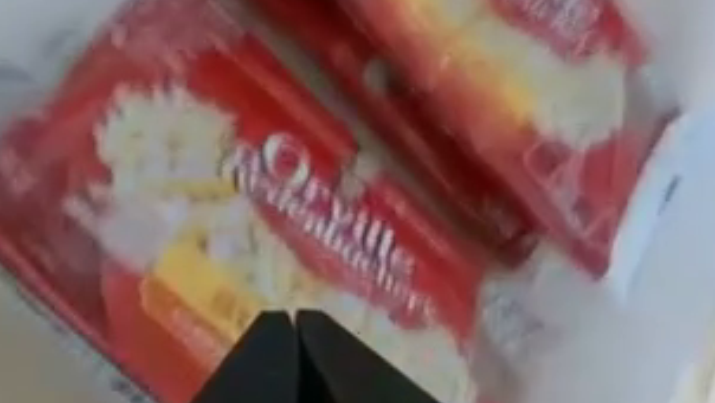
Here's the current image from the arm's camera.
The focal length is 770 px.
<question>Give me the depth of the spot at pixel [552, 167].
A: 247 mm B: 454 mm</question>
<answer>A</answer>
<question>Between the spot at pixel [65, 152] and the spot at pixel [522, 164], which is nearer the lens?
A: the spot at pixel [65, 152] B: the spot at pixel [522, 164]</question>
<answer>A</answer>
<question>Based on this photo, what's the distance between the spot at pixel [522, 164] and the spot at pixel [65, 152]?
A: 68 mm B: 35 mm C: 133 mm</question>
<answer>C</answer>
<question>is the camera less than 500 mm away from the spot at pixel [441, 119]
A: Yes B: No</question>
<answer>A</answer>
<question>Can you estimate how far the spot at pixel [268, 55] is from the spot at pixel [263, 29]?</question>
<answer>11 mm</answer>
